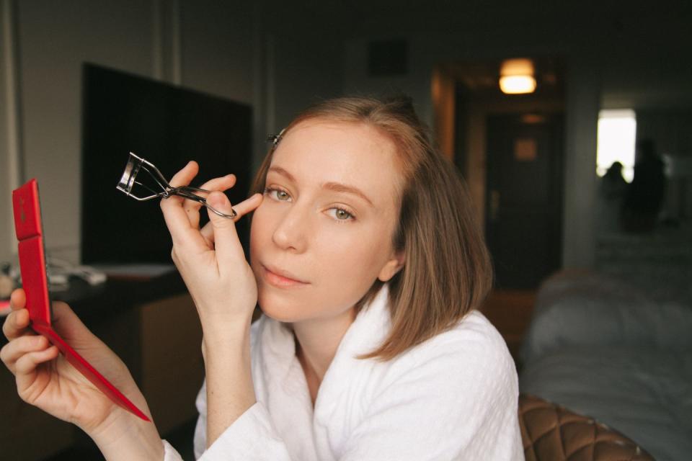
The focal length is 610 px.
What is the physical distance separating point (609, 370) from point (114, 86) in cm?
213

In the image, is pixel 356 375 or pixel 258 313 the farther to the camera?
pixel 258 313

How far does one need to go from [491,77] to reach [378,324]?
620 cm

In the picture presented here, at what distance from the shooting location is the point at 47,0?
2.41 m

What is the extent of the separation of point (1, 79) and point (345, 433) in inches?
77.6

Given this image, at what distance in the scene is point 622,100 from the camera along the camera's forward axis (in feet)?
17.1

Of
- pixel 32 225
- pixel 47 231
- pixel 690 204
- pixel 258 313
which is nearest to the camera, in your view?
pixel 32 225

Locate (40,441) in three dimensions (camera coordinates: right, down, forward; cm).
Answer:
(-104, 71, 207)

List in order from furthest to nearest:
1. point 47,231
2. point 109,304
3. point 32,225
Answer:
point 47,231
point 109,304
point 32,225

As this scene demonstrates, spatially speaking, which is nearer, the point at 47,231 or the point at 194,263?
the point at 194,263

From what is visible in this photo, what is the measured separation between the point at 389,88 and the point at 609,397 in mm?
1004

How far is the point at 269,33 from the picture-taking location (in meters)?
4.47

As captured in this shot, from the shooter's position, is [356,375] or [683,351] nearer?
[356,375]

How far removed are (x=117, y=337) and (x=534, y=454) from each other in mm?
1698

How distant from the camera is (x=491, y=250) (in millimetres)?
7422

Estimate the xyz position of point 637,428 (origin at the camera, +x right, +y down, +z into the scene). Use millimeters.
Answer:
(677, 461, 1423)

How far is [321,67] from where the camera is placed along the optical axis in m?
5.41

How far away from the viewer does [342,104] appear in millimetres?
959

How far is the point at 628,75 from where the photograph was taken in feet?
17.0

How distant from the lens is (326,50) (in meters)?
5.50

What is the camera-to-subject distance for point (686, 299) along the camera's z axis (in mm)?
2629

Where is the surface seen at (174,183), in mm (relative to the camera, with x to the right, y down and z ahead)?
(-196, -54, 700)

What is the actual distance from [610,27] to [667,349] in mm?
3778
